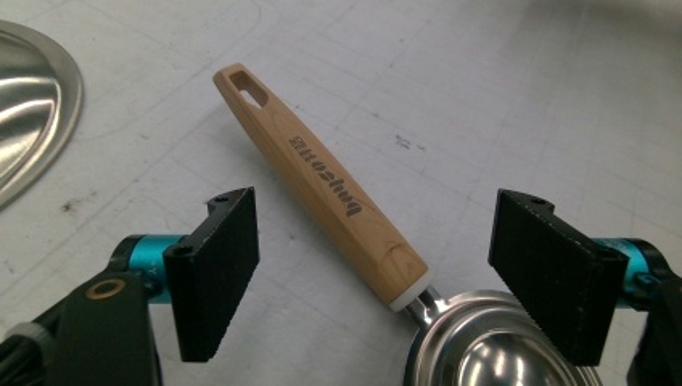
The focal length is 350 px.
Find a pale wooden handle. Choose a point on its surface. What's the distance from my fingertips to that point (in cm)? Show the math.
Where the fingertips would meet: at (372, 212), depth ≈ 11.2 cm
Pale wooden handle: at (385, 261), depth ≈ 12.0 cm
Ahead = object depth − fingertip depth = 12.0 − 11.2 = 0.8 cm
Right of the fingertips ≈ 0.5 cm
Down from the fingertips ≈ 1.7 cm
Total distance = √(ahead² + right² + down²) = √(0.8² + 0.5² + 1.7²) = 1.9 cm
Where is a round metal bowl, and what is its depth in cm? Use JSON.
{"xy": [41, 82], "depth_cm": 16.2}
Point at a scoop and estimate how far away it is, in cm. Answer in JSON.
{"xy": [481, 344], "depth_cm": 11.8}
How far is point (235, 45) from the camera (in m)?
0.20
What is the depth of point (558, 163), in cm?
17.5
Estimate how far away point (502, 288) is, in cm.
13.7
